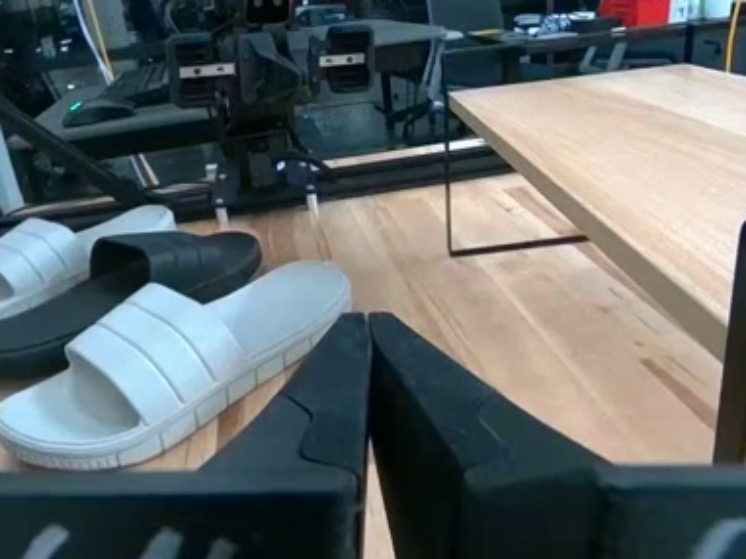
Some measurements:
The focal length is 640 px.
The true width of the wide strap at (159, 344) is 72 millimeters.
